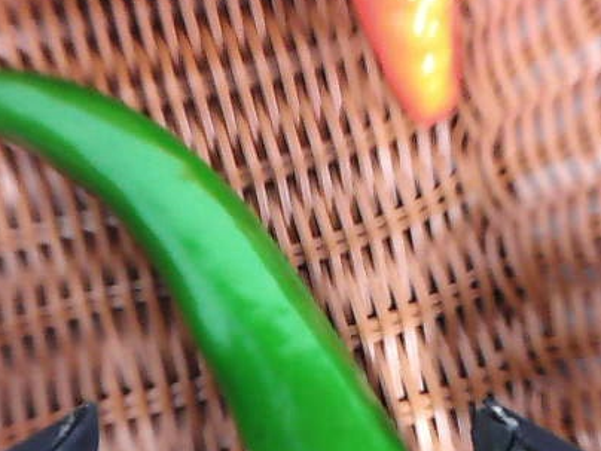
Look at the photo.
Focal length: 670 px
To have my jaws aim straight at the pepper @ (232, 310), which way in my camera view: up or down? Up
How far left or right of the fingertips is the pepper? Left 0.4 inches
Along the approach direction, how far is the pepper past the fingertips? 0.2 inches
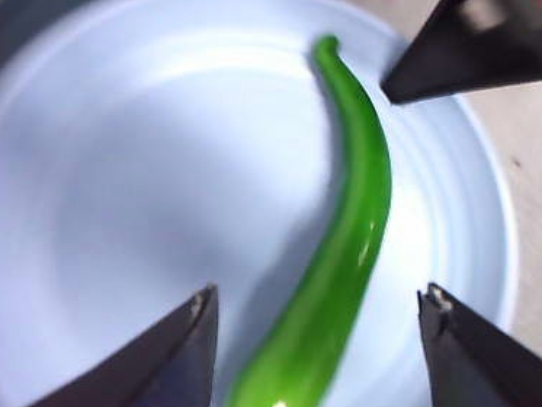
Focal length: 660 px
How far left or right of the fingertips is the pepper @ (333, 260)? Right 0.2 inches
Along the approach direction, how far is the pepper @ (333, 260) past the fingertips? 4.6 inches
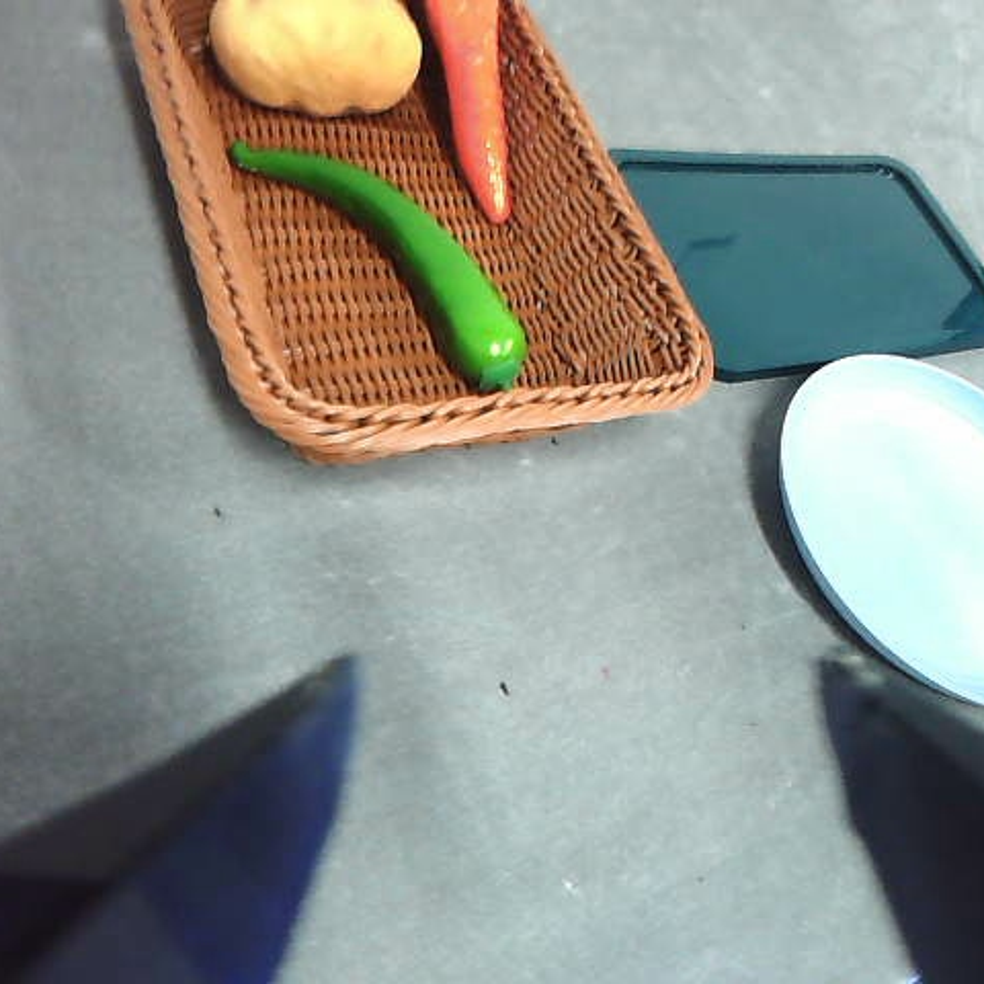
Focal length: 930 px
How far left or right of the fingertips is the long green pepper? Left 3.2 inches
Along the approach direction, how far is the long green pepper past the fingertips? 11.5 inches
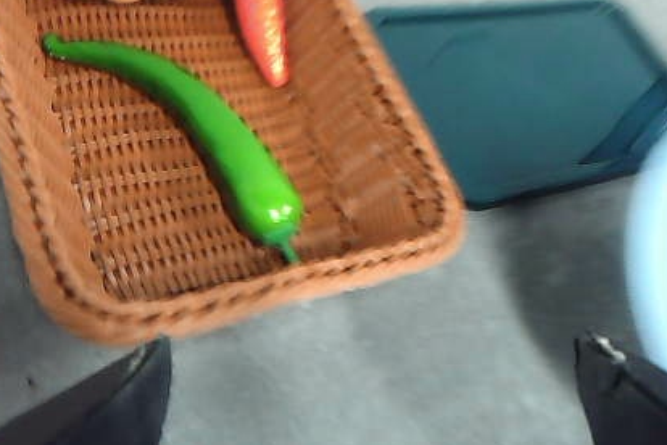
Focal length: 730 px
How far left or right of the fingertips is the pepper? Left 3.5 inches
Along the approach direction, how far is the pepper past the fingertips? 9.3 inches
